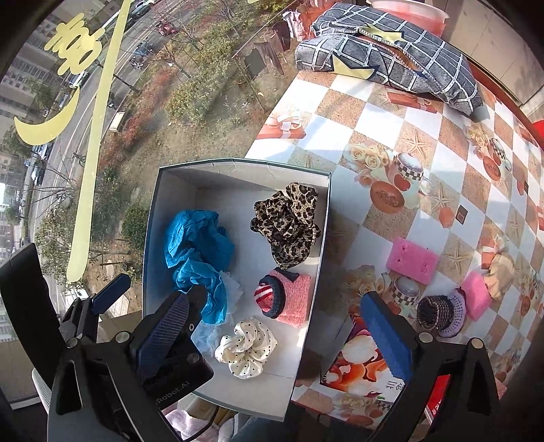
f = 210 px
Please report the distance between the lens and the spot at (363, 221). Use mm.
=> ~262 mm
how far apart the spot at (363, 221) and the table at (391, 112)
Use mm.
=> ~186 mm
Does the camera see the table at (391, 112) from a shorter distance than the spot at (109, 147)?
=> yep
